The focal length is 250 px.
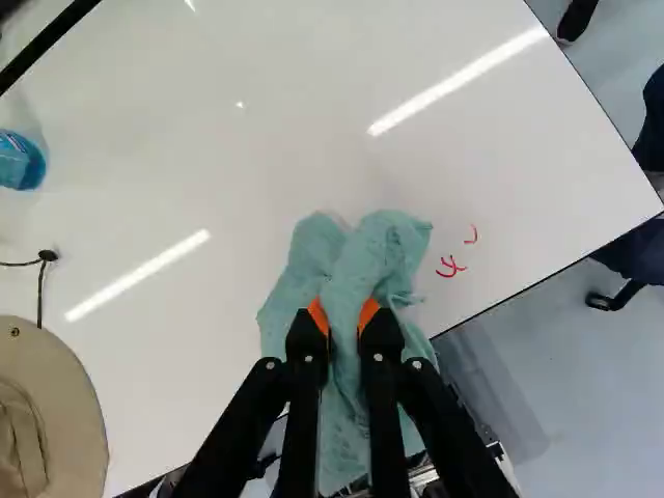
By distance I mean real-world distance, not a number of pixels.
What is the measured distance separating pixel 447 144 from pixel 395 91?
0.08 meters

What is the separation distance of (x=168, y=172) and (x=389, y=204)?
0.27 metres

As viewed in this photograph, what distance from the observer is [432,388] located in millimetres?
110

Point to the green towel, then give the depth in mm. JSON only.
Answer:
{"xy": [363, 254], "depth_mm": 148}

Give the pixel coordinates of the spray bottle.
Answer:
(19, 162)

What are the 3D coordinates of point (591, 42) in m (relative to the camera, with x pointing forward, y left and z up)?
(0.942, -1.013, 0.868)

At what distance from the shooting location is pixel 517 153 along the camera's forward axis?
0.25 metres

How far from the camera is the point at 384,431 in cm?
9.4

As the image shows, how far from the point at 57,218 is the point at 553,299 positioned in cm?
137.5

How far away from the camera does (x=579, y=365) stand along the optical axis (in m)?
0.94

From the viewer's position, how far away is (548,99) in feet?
0.82

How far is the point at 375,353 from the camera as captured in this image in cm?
12.7

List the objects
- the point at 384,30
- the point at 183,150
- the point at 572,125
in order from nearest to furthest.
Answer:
the point at 572,125 → the point at 384,30 → the point at 183,150

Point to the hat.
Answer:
(36, 416)

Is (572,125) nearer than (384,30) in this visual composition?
Yes

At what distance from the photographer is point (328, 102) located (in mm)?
278

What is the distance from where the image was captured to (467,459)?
84 mm

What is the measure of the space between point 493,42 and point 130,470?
0.66 metres

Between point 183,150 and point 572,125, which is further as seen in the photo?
point 183,150

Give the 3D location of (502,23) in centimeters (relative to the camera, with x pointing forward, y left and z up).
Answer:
(25.5, -17.2, 24.8)
